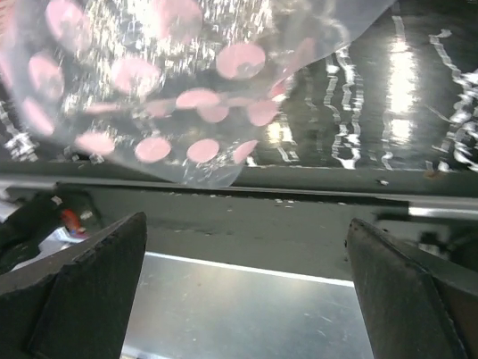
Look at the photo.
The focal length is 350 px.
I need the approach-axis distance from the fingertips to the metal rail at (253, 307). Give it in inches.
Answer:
Something like 4.5 inches.
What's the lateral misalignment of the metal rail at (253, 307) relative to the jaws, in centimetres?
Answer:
Maybe 1.1 centimetres to the right.
